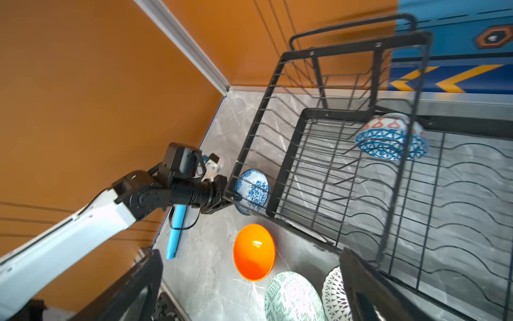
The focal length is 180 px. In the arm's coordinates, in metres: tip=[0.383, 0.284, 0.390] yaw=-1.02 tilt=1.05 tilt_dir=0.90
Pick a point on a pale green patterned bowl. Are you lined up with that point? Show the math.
Pale green patterned bowl: pixel (292, 302)
Spot straight below the gripper: (338, 256)
Offset right in the image ≈ -0.107 m
Offset up in the image ≈ -0.081 m
Image right, in the arm's axes = (cos(yaw), sin(yaw)) = (cos(-1.02), sin(-1.02)) = (0.523, -0.852)
Image up, in the arm's axes = (-sin(yaw), cos(yaw)) = (0.852, 0.523)
Move = offset right × image right + offset up × image up = -0.107 × (0.523, -0.852) + (-0.081) × (0.852, 0.523) = (-0.125, 0.049) m
New position = tip + move = (0.383, 0.284) + (-0.125, 0.049) = (0.258, 0.333) m
Distance to move = √((-0.125)² + 0.049²) = 0.134 m
Lined up (within 0.02 m)? 0.134 ≥ 0.02, so no
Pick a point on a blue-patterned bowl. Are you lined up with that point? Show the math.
Blue-patterned bowl: pixel (252, 186)
Spot straight below the gripper: (338, 256)
Offset right in the image ≈ -0.192 m
Offset up in the image ≈ 0.171 m
Image right, in the arm's axes = (cos(yaw), sin(yaw)) = (cos(-1.02), sin(-1.02)) = (0.523, -0.852)
Image up, in the arm's axes = (-sin(yaw), cos(yaw)) = (0.852, 0.523)
Move = offset right × image right + offset up × image up = -0.192 × (0.523, -0.852) + 0.171 × (0.852, 0.523) = (0.045, 0.253) m
New position = tip + move = (0.383, 0.284) + (0.045, 0.253) = (0.428, 0.537) m
Distance to move = √(0.045² + 0.253²) = 0.257 m
Lined up (within 0.02 m)? 0.257 ≥ 0.02, so no
